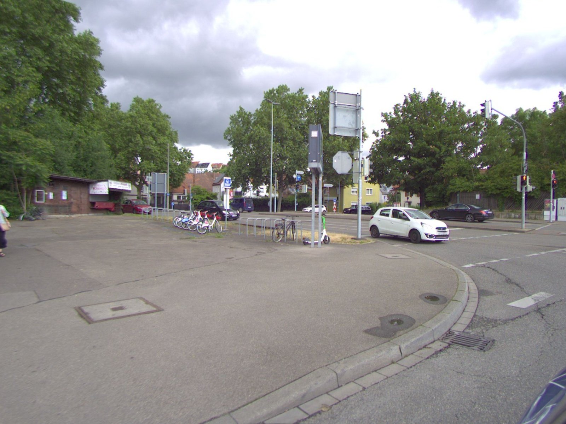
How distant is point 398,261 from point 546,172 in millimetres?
29266

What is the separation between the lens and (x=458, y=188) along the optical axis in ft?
115

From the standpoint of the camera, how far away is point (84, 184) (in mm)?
27643

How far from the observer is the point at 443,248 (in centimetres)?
1290

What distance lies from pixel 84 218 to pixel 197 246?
15.8 m

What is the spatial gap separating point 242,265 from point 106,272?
9.75ft

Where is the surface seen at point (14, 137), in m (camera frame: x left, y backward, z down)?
(16.28, -21.03, -4.33)

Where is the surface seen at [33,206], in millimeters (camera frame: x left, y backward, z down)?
(15565, -21709, -312)

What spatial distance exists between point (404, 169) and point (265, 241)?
34265 mm

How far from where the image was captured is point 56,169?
87.0 ft

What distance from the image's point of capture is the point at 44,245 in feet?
37.9

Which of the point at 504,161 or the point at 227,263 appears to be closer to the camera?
the point at 227,263

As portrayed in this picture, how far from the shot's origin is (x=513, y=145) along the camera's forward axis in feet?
139

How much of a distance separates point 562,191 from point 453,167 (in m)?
9.42

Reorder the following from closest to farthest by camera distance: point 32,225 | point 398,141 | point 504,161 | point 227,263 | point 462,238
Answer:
point 227,263 < point 462,238 < point 32,225 < point 504,161 < point 398,141

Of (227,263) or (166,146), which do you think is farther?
(166,146)

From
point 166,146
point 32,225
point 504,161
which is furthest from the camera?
point 166,146

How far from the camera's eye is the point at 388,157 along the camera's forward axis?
4343 cm

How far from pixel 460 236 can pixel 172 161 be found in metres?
54.0

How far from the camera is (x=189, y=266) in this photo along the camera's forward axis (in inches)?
322

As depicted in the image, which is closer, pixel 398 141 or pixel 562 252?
pixel 562 252

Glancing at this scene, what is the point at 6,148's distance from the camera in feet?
73.7

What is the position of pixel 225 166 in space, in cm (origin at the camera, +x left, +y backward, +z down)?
(988, -5987, -753)
